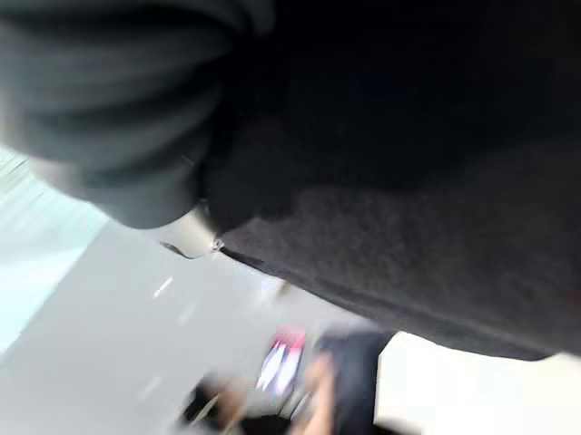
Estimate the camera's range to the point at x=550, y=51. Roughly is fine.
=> I'd say 0.07 m.
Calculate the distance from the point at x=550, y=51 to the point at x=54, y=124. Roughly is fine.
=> About 0.13 m, straight-line.
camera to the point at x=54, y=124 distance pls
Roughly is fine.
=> Depth: 0.07 m.
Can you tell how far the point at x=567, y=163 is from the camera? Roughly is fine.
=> That's 0.08 m.
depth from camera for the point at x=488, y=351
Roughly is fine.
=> 0.12 m or so.
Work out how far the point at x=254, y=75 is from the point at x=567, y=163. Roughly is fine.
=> 0.10 m
